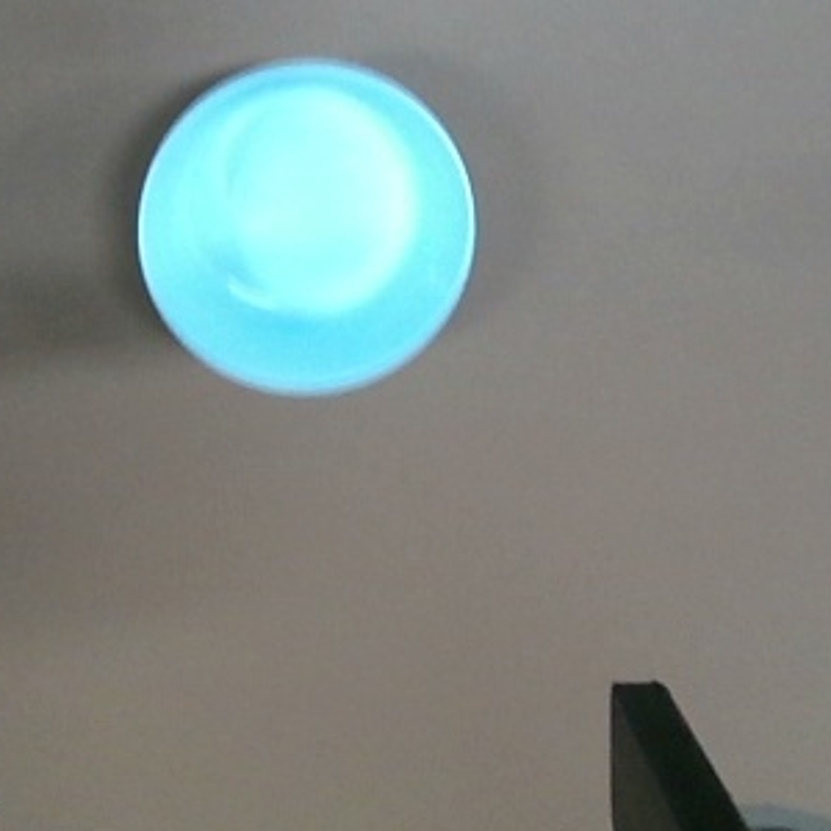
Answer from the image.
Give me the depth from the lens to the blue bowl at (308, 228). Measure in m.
0.414 meters

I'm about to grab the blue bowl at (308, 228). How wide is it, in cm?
12.7 centimeters

